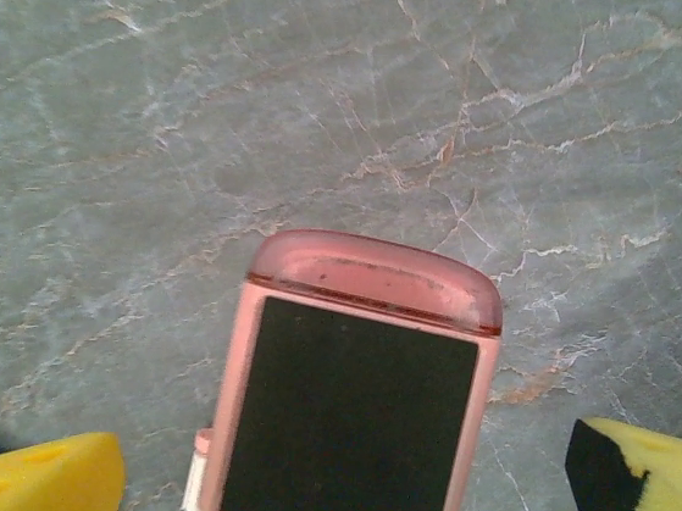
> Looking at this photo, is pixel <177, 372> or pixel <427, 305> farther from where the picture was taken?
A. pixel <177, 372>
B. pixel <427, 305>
A
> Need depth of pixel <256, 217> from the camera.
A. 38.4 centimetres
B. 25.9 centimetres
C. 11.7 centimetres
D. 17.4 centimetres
D
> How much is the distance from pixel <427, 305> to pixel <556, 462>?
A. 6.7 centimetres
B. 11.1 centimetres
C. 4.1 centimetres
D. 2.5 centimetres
B
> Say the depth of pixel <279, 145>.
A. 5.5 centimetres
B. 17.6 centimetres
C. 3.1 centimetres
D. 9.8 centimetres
B
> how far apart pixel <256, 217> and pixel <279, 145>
2.8 centimetres
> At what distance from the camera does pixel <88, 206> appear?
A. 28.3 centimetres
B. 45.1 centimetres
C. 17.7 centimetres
C
